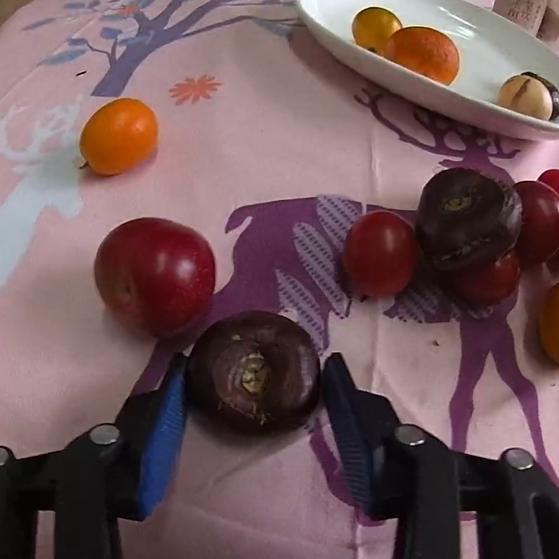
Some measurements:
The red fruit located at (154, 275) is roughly 40 mm across.
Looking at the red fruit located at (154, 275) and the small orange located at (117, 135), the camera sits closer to the red fruit.
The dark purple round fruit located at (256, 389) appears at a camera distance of 106 mm.
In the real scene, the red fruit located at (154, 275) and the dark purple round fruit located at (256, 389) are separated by 45 mm, point to point.
